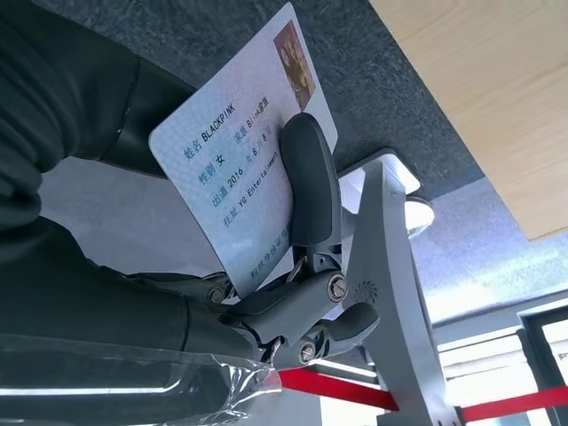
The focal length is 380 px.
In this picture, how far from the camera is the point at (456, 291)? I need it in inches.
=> Depth: 100.8 in.
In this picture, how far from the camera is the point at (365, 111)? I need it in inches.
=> Depth: 49.1 in.
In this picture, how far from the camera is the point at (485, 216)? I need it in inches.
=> Depth: 71.0 in.
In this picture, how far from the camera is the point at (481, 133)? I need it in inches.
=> Depth: 13.3 in.
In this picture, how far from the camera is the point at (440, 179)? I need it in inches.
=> Depth: 60.9 in.
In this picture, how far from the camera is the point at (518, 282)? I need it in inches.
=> Depth: 98.0 in.
